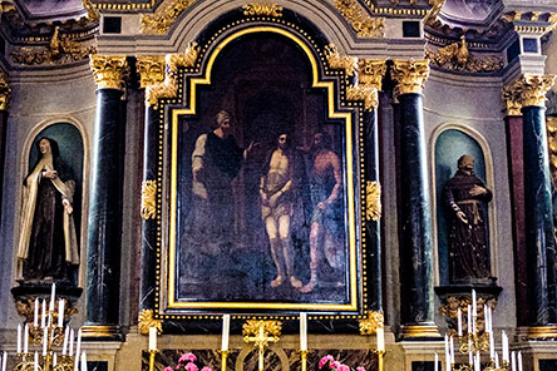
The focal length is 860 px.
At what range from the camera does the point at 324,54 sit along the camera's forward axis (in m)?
9.04

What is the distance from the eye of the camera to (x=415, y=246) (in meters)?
8.68

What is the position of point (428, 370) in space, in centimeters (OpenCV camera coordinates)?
(144, 177, 822)

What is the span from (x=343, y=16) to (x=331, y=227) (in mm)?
2232

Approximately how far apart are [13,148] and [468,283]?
5.19 m

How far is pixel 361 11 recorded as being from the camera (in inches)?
356

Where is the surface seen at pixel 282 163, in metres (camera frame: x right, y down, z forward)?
(0.05, -0.22, 8.80)

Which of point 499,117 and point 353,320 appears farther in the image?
point 499,117

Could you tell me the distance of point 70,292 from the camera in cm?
892

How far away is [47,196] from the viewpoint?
30.3 ft

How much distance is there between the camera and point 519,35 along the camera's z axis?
9.54 m

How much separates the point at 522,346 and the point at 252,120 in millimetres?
3611

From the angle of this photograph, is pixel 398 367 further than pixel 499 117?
No

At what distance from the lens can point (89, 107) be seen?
9.58 metres

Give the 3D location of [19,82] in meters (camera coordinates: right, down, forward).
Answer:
(-2.94, -1.18, 9.89)

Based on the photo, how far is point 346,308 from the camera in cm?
839

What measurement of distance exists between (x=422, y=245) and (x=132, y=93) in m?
3.44

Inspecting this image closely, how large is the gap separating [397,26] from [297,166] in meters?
1.84

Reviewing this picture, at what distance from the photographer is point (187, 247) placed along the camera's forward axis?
8.52m

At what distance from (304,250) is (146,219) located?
5.22ft
